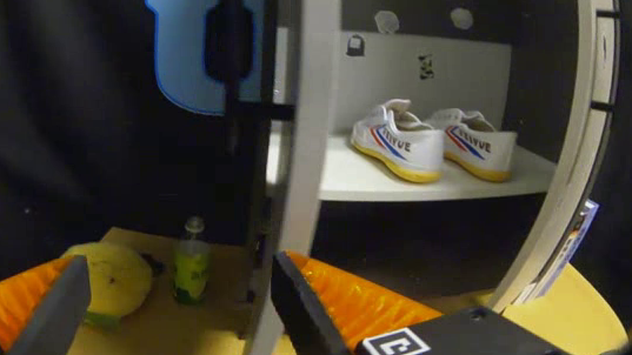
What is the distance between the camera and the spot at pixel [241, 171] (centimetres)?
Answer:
80.2 cm
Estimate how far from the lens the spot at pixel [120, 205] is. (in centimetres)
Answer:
80.6 cm
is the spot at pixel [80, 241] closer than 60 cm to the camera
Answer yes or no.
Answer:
No
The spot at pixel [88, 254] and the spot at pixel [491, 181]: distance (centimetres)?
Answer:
60.4 cm
